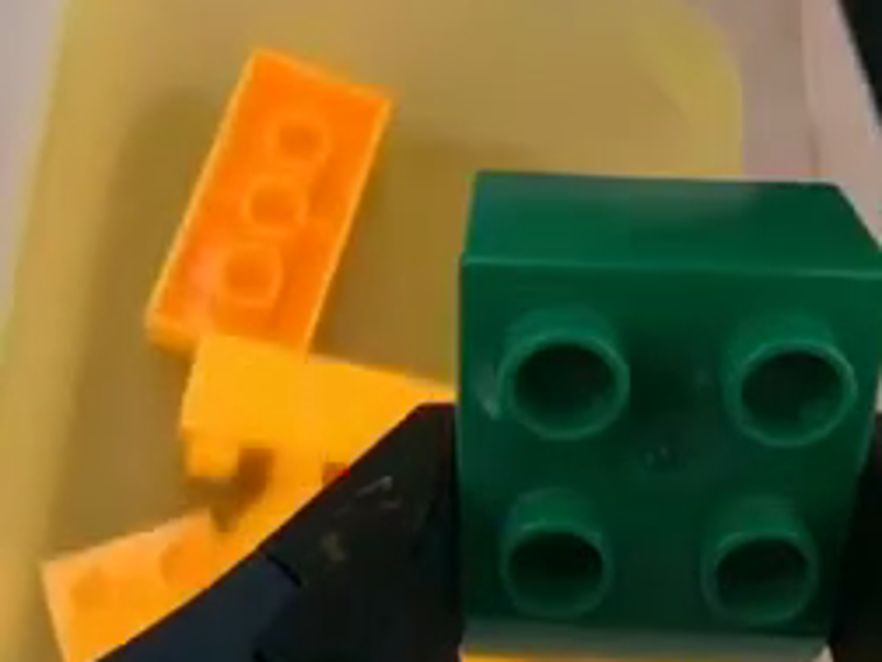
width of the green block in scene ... 3.1 cm.
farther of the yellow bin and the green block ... The yellow bin.
